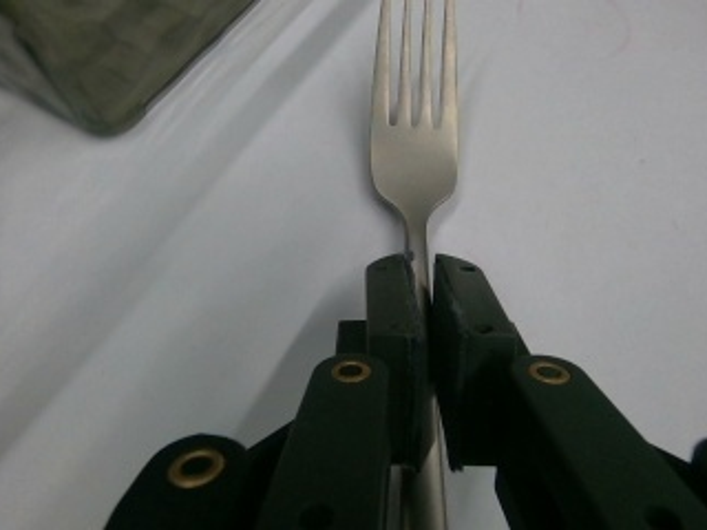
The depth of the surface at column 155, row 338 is 115 millimeters.
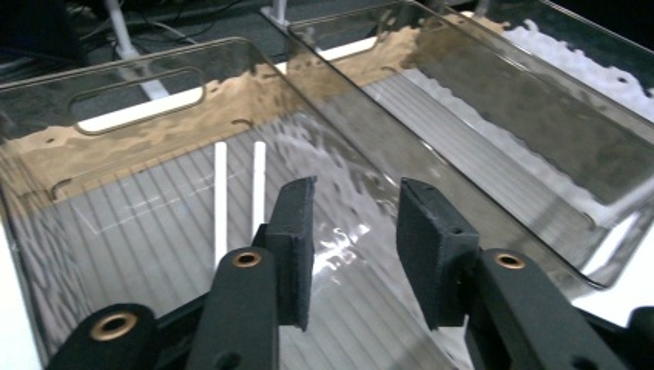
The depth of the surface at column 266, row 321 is 52 millimeters.
